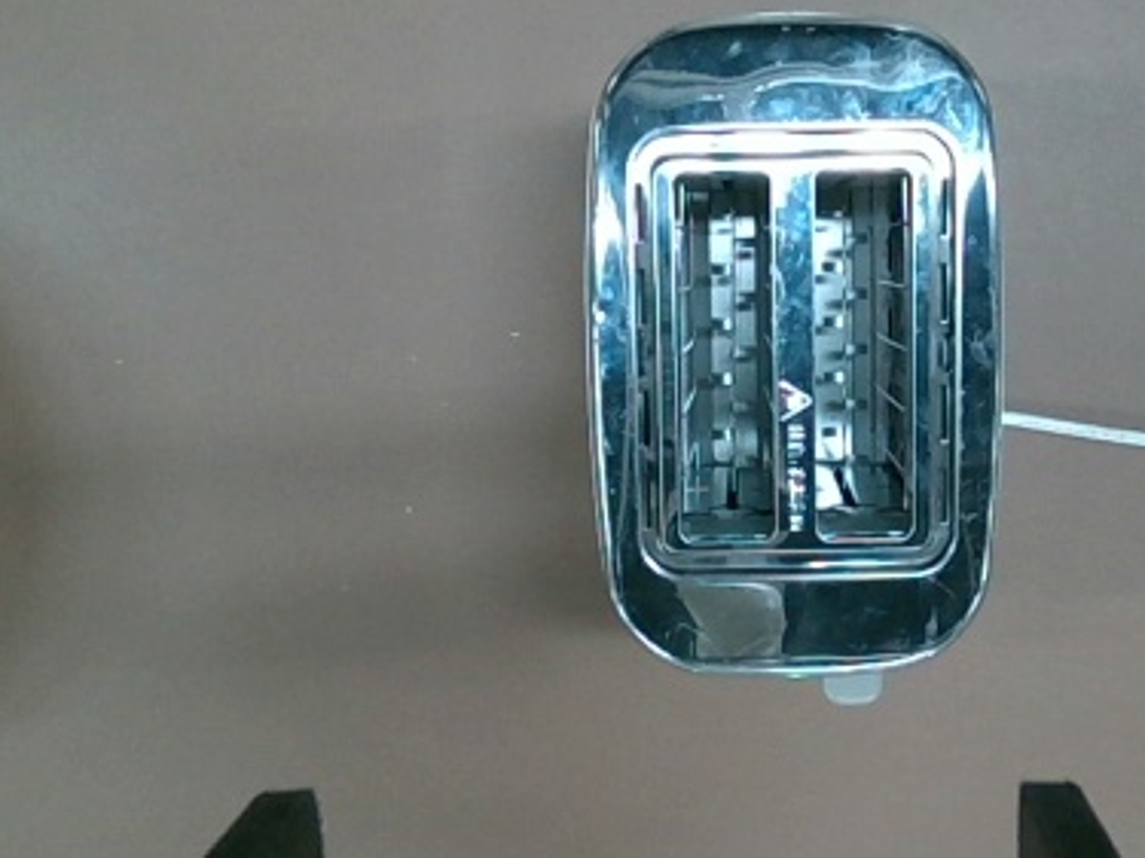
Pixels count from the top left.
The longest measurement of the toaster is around 24.3 cm.
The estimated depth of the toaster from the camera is 44.1 cm.
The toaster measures 15.4 cm across.
